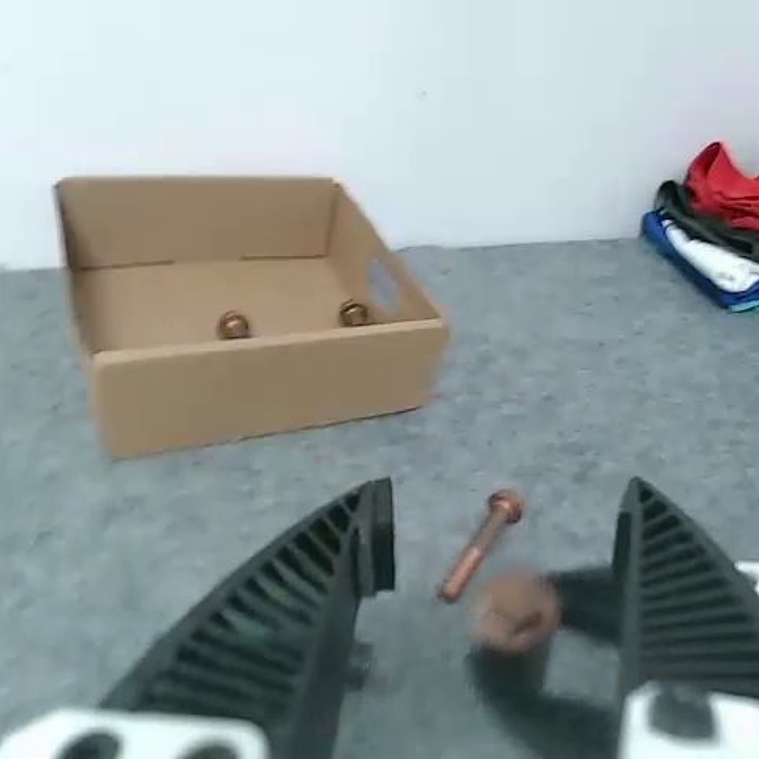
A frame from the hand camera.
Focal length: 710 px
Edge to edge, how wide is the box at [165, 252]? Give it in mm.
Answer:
206 mm or so.
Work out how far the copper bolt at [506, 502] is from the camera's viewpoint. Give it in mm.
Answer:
389 mm.
